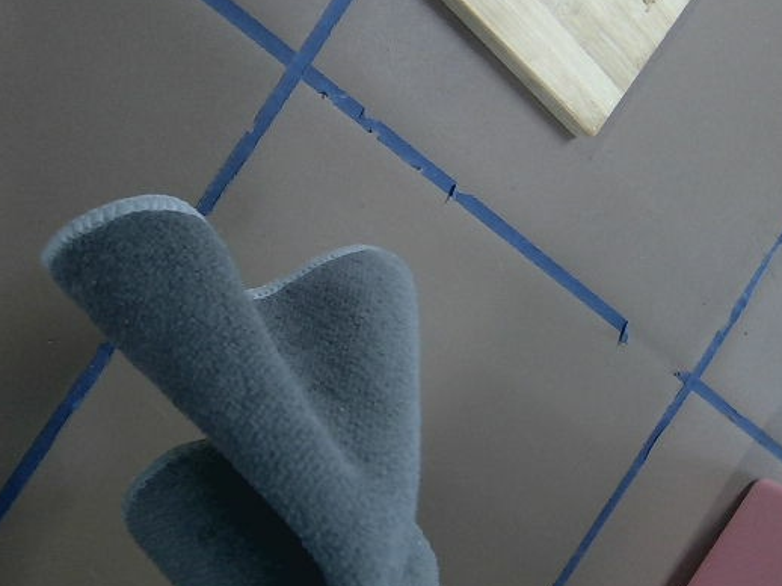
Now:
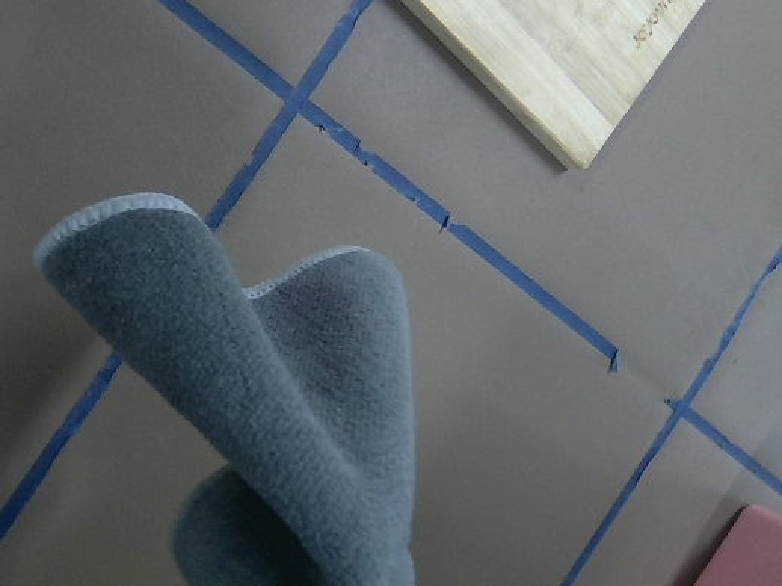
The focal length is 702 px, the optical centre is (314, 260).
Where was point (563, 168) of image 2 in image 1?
[572, 135]
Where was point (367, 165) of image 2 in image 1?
[372, 132]
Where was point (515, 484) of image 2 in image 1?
[524, 457]
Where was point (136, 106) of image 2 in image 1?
[135, 72]
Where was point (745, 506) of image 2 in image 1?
[755, 480]
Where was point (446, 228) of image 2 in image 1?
[452, 198]
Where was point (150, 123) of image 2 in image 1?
[149, 89]
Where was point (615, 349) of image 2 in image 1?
[624, 321]
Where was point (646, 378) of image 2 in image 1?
[656, 350]
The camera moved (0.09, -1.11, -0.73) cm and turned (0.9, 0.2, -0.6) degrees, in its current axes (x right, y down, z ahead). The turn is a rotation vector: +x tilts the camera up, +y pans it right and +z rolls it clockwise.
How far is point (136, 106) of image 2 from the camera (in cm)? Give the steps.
Same point in image 1: (135, 72)
Lens distortion: small
Without the rotation = (135, 72) rotated by (-0.9, -0.2, 0.6) degrees = (135, 82)
Shift in y = 82 - 106 = -24 px
Pixels from centre = 82 - 260 = -178 px
Depth = (focal length · move down - pixels from centre · move ahead) / shift = (702 · (-1.11) - (-178) · (-0.73)) / (-24) = (-779.22 - 129.94) / (-24) = -909.16 / (-24) = 37.9 cm
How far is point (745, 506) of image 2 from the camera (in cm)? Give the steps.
Same point in image 1: (755, 480)
Lens distortion: small
Without the rotation = (755, 480) rotated by (-0.9, -0.2, 0.6) degrees = (751, 496)
Shift in y = 496 - 506 = -10 px
Pixels from centre = 496 - 260 = 236 px
Depth = (focal length · move down - pixels from centre · move ahead) / shift = (702 · (-1.11) - 236 · (-0.73)) / (-10) = (-779.22 - (-172.28)) / (-10) = -606.94 / (-10) = 60.7 cm
